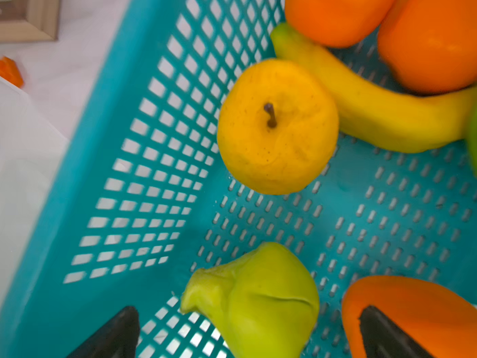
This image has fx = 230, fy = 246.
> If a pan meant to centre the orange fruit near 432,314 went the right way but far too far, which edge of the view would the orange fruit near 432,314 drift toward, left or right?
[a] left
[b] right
a
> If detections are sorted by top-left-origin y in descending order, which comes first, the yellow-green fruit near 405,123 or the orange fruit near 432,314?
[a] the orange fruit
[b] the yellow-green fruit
a
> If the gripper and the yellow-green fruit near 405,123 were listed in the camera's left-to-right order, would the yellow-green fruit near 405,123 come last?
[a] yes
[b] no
a
